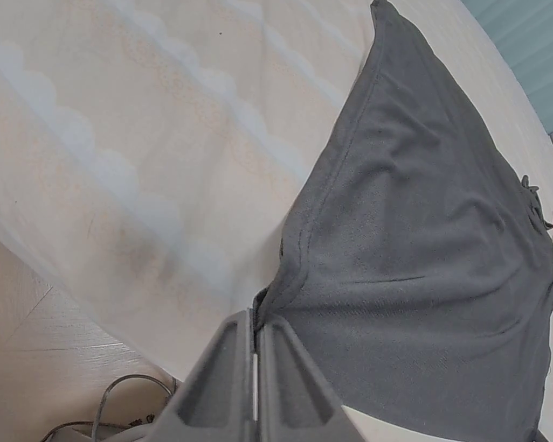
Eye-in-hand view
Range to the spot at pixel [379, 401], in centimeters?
17.1 centimeters
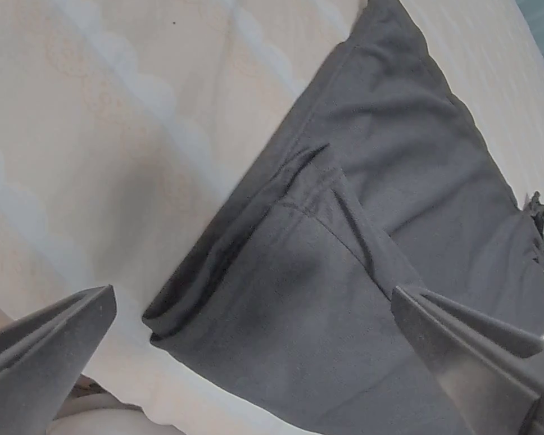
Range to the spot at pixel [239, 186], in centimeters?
14.7 centimeters
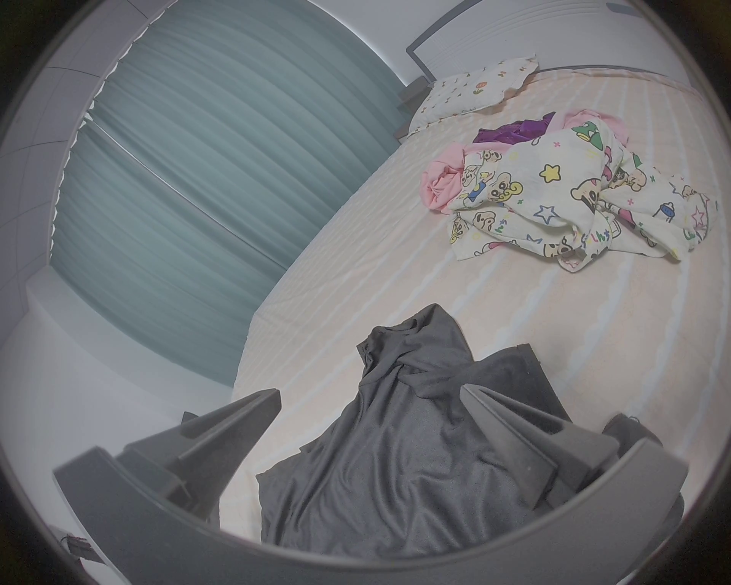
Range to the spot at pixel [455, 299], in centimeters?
26.3 centimeters
